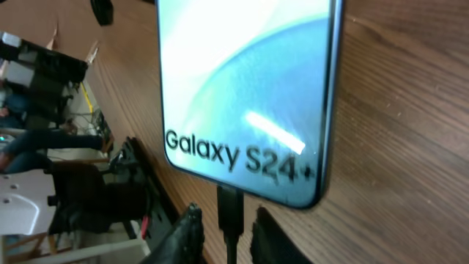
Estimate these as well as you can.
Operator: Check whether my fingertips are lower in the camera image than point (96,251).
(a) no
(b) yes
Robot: a
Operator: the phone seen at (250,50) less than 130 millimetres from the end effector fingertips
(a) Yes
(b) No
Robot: a
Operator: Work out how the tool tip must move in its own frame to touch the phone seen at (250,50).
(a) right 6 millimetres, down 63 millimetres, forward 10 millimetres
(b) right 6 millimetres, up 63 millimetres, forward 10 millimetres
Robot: b
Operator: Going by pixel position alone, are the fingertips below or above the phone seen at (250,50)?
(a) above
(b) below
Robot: b
